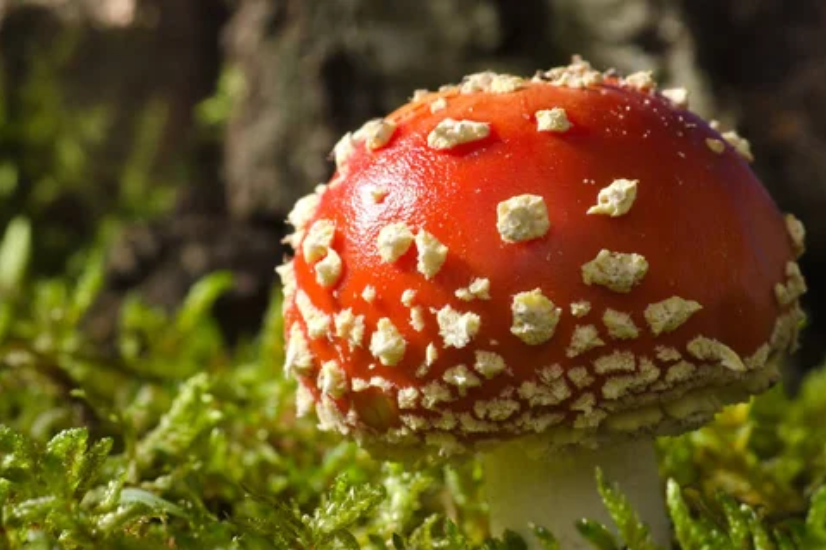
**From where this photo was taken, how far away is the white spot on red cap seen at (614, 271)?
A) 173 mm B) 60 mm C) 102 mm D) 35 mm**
A

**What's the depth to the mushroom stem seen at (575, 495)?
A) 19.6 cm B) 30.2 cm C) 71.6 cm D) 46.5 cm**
A

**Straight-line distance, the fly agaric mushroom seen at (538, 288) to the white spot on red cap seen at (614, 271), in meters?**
0.009 m

